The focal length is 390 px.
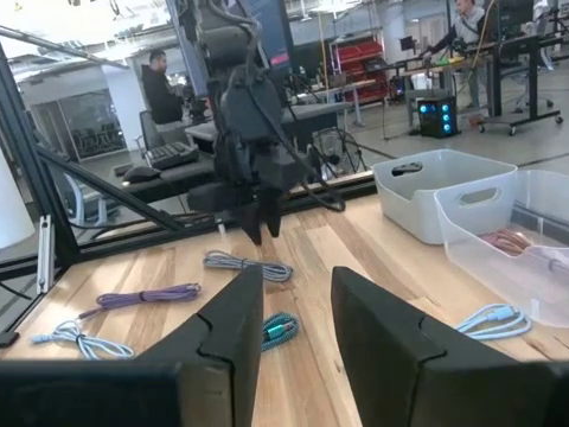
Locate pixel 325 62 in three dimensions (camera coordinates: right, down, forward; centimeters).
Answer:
(47.5, -177.8, 465.4)

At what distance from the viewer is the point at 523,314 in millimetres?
365

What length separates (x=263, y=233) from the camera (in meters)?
0.700

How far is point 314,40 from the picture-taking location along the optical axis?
4594mm

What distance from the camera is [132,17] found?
410.3cm

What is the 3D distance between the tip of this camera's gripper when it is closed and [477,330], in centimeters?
32.1

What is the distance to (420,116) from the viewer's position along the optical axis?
14.937 feet

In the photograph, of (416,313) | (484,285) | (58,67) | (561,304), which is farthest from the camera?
(58,67)

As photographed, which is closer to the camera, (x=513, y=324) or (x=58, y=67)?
(x=513, y=324)

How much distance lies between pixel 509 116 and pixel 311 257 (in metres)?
4.813

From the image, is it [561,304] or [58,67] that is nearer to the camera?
[561,304]

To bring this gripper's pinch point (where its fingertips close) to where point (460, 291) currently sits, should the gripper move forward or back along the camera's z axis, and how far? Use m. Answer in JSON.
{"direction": "forward", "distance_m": 0.320}

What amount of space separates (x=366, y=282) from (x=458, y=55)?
16.549ft

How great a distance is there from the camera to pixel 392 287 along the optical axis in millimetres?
461

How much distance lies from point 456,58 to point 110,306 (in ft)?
15.768

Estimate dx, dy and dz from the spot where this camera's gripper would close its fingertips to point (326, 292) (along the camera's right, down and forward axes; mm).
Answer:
(46, 76, 367)

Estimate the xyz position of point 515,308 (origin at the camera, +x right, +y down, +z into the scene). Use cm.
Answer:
(21.3, 8.9, 37.1)

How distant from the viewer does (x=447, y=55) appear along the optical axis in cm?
453.0

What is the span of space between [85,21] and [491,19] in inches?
165.60

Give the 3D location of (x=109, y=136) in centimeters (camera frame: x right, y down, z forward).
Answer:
(-195.5, -85.2, 426.5)

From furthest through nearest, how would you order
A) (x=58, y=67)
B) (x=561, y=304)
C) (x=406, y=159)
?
(x=58, y=67) → (x=406, y=159) → (x=561, y=304)

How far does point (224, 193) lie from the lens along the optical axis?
456 millimetres

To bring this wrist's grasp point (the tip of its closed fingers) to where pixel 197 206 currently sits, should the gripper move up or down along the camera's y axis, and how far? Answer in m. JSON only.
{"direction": "up", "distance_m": 0.028}

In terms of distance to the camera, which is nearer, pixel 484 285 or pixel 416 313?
pixel 416 313

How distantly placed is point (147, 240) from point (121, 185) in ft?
1.253

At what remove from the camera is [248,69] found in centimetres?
39.5

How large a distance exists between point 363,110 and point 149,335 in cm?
481.4
